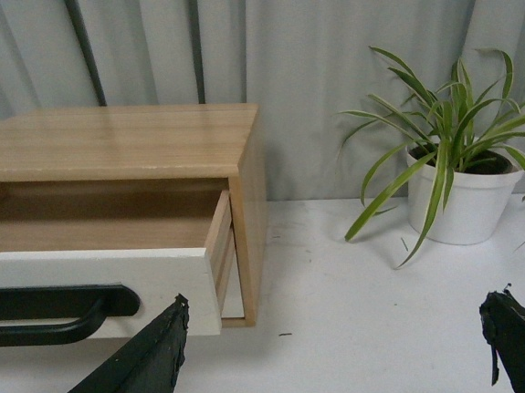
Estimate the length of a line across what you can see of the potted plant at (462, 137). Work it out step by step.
Real size: about 27.4 cm
Edge pixels: (461, 243), (463, 63)
Size in pixels = sqrt((463 - 461)^2 + (243 - 63)^2) = 180 px
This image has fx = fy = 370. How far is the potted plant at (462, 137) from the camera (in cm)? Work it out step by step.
Distance from the camera = focal length * real size / size in pixels = 370 * 27.4 / 180 = 56.3 cm
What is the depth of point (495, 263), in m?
0.523
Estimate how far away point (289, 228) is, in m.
0.619
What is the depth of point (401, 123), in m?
0.599
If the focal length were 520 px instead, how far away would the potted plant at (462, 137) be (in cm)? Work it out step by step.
Distance from the camera = focal length * real size / size in pixels = 520 * 27.4 / 180 = 79.2 cm
